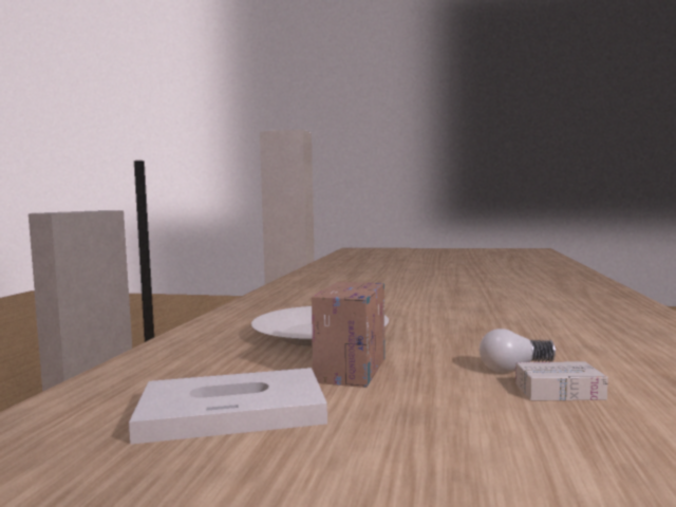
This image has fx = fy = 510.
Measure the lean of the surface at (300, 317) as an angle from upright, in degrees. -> Approx. 66°
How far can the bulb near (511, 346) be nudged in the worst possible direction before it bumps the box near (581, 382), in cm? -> Approx. 1.5 centimetres
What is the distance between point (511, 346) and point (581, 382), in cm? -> Approx. 8.3 centimetres
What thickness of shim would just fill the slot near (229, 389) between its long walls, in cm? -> Approx. 3.0 centimetres
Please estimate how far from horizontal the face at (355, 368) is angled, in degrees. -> Approx. 90°
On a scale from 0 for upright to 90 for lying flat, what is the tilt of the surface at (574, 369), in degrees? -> Approx. 90°
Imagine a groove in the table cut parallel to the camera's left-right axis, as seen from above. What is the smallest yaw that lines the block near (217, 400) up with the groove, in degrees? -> Approx. 11°
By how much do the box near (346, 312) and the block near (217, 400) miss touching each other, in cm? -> Approx. 0.7 centimetres
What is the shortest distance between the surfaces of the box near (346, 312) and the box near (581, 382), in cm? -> Approx. 15.3 centimetres
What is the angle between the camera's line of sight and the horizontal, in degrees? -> Approx. 6°
